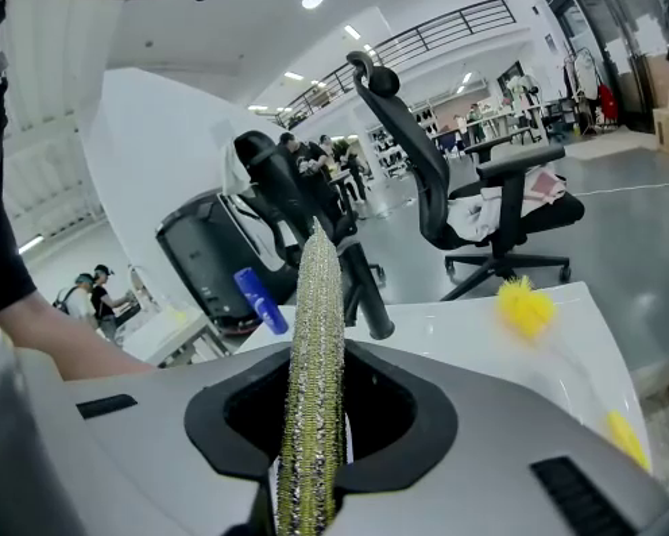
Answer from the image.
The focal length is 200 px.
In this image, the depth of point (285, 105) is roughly 5.27 m.
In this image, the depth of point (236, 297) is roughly 1.37 m.
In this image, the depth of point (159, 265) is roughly 1.31 m.
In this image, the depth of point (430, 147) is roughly 0.60 m.
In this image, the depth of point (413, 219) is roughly 2.04 m.
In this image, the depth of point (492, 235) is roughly 0.53 m.
